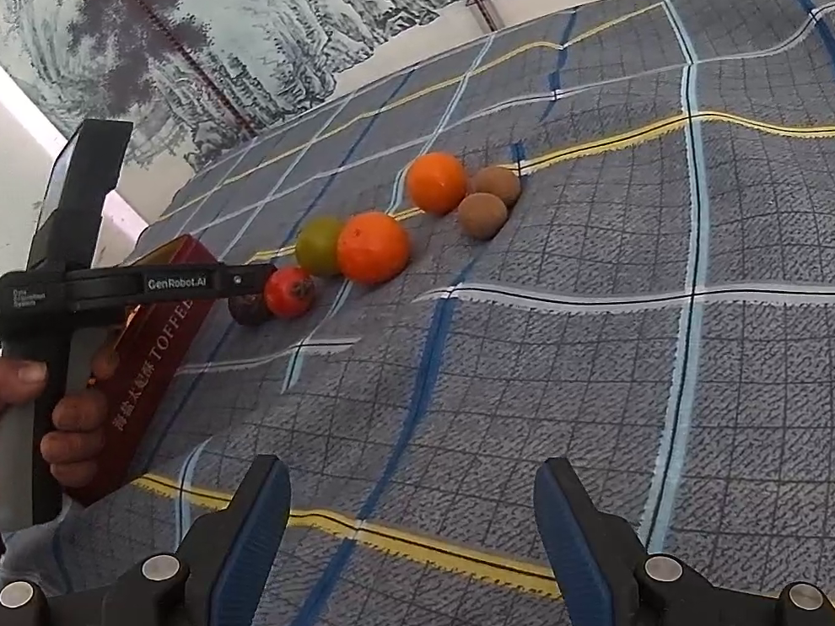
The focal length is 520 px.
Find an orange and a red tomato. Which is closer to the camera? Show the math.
Orange: at (371, 247), depth ~ 27.1 cm
Red tomato: at (291, 293), depth ~ 30.0 cm
Comparison: 27.1 < 30.0
Closer: orange
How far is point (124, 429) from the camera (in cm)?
31.8
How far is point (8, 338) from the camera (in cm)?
19.2
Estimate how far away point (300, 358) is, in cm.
28.0
